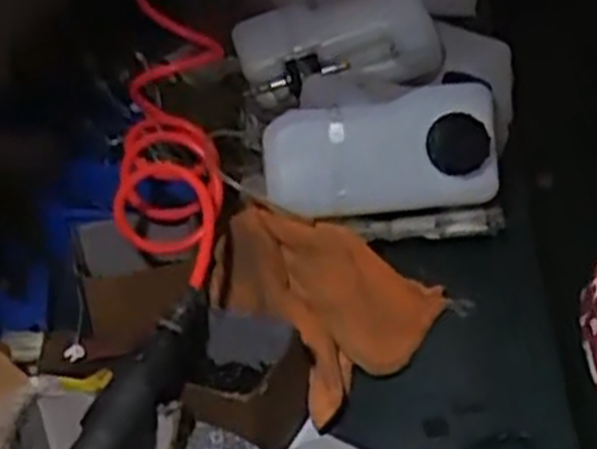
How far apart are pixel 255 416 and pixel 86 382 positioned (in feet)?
0.65

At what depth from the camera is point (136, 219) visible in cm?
107.2

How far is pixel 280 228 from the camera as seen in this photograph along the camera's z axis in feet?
3.36

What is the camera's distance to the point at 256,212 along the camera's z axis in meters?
1.04

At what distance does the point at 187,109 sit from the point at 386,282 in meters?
0.41

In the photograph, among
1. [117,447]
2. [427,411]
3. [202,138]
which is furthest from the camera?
[202,138]

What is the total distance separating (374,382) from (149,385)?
242mm

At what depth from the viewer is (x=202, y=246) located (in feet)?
3.43

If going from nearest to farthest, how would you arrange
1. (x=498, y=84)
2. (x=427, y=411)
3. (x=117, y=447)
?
1. (x=117, y=447)
2. (x=427, y=411)
3. (x=498, y=84)

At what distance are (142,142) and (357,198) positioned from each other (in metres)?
0.25

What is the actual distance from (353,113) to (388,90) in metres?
0.23

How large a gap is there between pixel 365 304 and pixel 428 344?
7.7 cm

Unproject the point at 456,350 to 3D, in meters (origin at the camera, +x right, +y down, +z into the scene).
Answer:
(0.165, 0.131, 1.002)

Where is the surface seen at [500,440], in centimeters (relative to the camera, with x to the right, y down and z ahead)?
(18.6, 19.9, 88.8)

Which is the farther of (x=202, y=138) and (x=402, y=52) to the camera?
(x=402, y=52)

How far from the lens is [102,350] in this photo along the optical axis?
1020 millimetres

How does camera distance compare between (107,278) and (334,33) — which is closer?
(107,278)

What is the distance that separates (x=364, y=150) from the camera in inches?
42.15

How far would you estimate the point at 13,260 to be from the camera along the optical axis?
1037 millimetres

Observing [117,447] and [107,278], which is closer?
[117,447]

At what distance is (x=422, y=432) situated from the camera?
2.953 feet

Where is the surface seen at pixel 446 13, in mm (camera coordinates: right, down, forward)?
(270, -386, 1739)

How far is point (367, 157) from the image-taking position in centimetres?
107.8
